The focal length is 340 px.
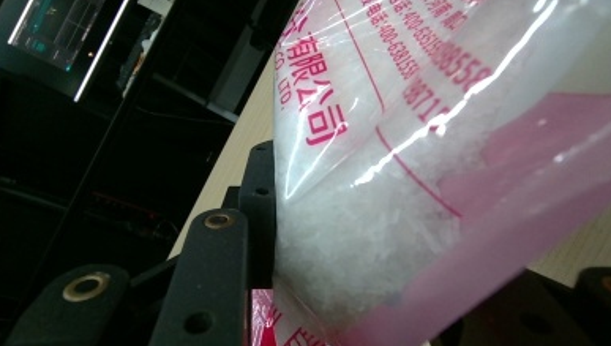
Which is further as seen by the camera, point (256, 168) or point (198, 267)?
point (256, 168)

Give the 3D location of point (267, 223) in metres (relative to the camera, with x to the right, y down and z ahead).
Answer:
(-0.009, 0.012, 0.084)

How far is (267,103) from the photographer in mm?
459

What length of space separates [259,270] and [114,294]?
0.035m

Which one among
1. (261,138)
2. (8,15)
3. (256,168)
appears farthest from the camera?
(8,15)

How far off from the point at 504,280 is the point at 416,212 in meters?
0.017

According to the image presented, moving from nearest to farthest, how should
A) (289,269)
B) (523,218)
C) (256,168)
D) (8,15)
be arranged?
(523,218)
(289,269)
(256,168)
(8,15)

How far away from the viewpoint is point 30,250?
141.2 centimetres

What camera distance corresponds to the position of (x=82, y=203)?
1050 millimetres

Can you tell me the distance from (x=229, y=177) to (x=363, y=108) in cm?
39.2

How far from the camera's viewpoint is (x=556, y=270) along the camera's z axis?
14.7 cm

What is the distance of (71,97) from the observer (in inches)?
55.63

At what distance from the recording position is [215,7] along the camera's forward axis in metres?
1.712

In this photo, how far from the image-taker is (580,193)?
0.170 feet

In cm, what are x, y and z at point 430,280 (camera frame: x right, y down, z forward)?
(2.2, 1.9, 6.0)

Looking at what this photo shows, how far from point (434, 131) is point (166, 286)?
0.060m

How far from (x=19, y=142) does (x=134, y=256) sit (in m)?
0.744

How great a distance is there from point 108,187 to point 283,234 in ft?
5.269

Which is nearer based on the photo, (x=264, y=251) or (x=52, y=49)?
(x=264, y=251)

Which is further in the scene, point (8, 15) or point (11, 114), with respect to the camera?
point (11, 114)

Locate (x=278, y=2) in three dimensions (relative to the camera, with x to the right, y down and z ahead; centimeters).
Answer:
(-11.7, -73.8, 147.1)

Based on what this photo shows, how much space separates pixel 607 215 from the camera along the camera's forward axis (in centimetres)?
14.1

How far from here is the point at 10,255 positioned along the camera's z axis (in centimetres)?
138.9
